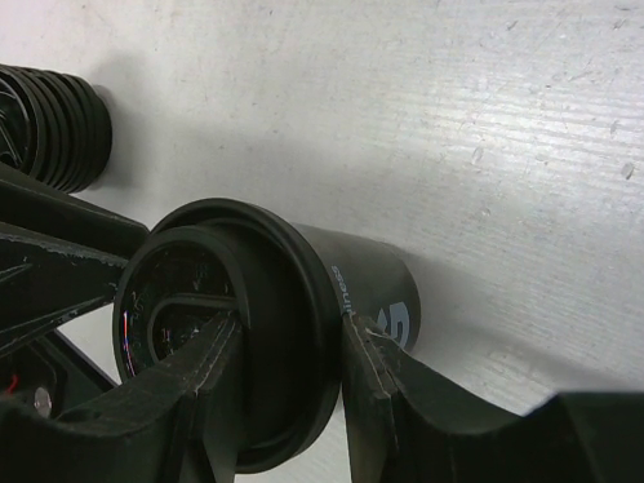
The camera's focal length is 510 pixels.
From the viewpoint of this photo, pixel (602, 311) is 18 cm away.
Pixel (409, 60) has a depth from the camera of 23 cm.
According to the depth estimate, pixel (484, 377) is 21 cm from the camera.
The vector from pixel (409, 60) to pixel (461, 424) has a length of 19 cm.
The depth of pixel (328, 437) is 25 cm.
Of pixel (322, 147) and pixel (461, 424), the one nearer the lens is pixel (461, 424).
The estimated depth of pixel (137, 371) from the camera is 17 cm.
